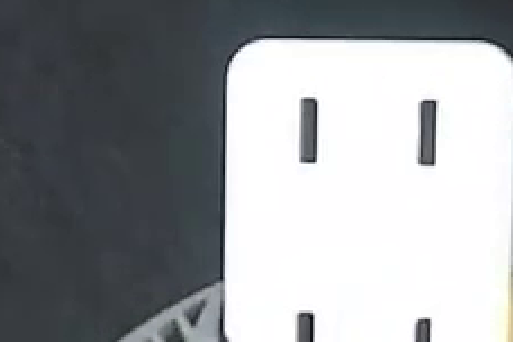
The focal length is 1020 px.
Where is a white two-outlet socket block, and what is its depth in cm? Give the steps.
Location: (370, 147)
Edges: (225, 297), (509, 302)
Apparent size = √((509 - 225)² + (302 - 297)²) = 284 px
Actual size ≈ 3.0 cm
Depth = focal length · actual size / apparent size = 1020 · 3.0 / 284 = 10.8 cm
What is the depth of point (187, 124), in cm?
13.3
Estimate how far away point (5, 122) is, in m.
0.14
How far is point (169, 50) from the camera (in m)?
0.13
